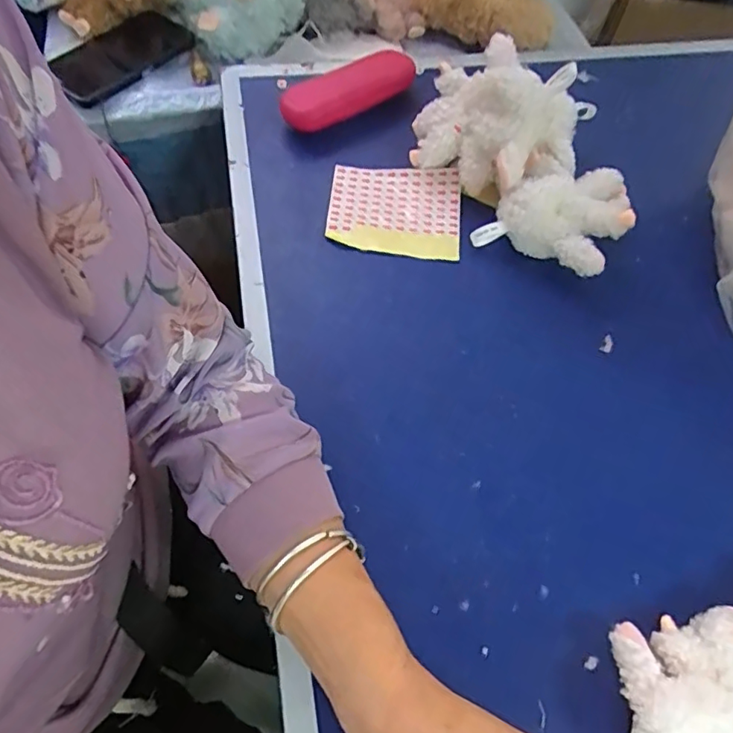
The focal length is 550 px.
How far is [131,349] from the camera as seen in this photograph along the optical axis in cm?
29.1

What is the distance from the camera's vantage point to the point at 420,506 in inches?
15.17

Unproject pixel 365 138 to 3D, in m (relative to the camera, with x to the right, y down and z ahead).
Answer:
(-0.001, -0.223, 0.537)

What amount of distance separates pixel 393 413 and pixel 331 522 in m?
0.123

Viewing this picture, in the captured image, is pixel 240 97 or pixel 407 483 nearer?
pixel 407 483

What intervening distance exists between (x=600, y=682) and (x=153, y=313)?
0.339 meters

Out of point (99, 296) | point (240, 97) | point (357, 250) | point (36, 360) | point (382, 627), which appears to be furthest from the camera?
point (240, 97)

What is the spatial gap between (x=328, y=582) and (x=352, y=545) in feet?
0.089

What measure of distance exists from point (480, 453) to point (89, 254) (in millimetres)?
292

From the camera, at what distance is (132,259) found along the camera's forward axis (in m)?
0.265

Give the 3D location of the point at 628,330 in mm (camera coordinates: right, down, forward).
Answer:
(230, -32, 483)

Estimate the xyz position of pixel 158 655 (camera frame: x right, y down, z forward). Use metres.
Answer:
(-0.163, 0.226, 0.431)

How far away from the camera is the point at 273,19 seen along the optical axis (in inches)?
23.55

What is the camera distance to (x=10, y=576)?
0.724ft

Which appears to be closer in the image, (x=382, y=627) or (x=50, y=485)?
(x=50, y=485)

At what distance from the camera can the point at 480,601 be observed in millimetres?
357

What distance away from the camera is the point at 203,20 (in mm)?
577

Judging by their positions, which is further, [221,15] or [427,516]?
[221,15]

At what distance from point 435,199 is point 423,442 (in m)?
0.235

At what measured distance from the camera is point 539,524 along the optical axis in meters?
0.387

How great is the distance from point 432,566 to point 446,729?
0.122 meters

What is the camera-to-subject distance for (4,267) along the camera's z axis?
209 mm

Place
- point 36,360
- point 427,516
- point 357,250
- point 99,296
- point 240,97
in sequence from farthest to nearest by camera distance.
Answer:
point 240,97, point 357,250, point 427,516, point 99,296, point 36,360
